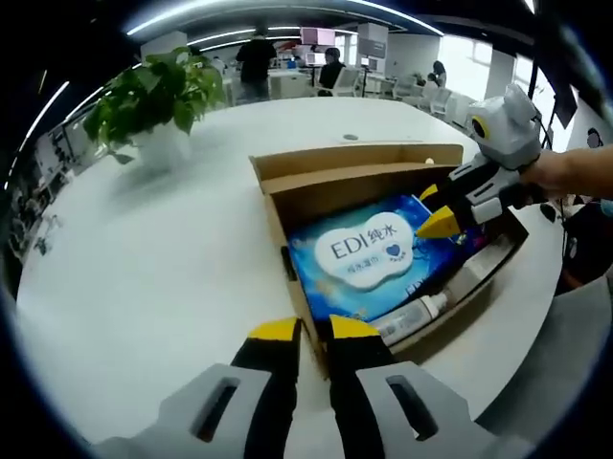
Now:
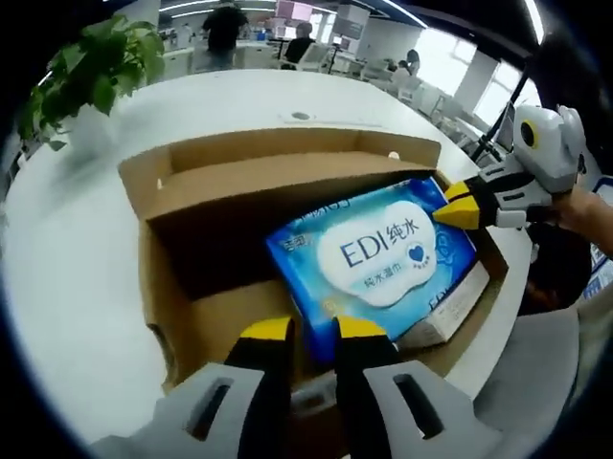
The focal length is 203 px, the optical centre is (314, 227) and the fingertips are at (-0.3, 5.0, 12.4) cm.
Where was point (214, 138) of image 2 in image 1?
[293, 153]
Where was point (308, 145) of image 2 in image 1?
[365, 159]
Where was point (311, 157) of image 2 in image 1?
[366, 167]
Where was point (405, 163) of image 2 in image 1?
[437, 165]
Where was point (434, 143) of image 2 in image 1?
[458, 147]
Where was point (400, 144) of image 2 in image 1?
[433, 152]
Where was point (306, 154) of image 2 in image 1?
[362, 166]
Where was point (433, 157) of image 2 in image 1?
[459, 157]
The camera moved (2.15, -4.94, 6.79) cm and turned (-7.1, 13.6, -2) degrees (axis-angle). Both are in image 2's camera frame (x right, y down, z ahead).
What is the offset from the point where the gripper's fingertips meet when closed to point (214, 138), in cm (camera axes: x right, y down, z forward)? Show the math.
In image 1: (293, 153)
Lens distortion: too large to triangulate
Estimated depth ≈ 21.3 cm
Right of the camera ≈ -12.5 cm
Down from the camera ≈ -11.2 cm
From the fingertips = (right, down, depth) − fingertips = (-12.5, -11.2, 21.3) − (-0.3, 5.0, 12.4) = (-12.2, -16.2, 8.9) cm
If I closed now, would that point be between the fingertips? no
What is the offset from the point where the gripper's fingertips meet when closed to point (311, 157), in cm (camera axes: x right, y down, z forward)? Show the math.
In image 1: (366, 167)
Lens distortion: too large to triangulate
Estimated depth ≈ 25.9 cm
Right of the camera ≈ -0.3 cm
Down from the camera ≈ -9.4 cm
From the fingertips = (right, down, depth) − fingertips = (-0.3, -9.4, 25.9) − (-0.3, 5.0, 12.4) = (0.0, -14.4, 13.5) cm
If I closed now, would that point be between the fingertips? no
